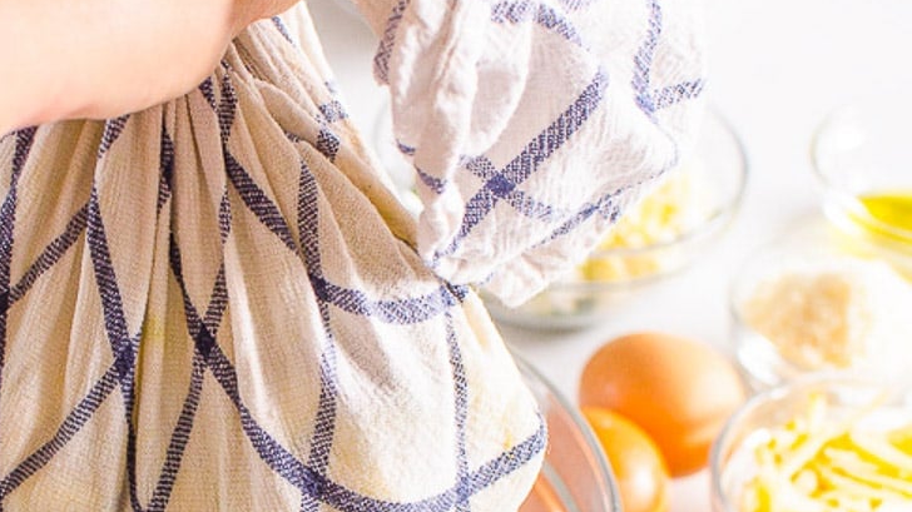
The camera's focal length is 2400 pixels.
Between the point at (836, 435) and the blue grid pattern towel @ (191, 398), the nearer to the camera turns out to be the blue grid pattern towel @ (191, 398).
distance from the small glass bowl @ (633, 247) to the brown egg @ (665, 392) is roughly 68 millimeters
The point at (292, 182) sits 614 millimeters from the camera.
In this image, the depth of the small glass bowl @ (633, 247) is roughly 865 millimeters.
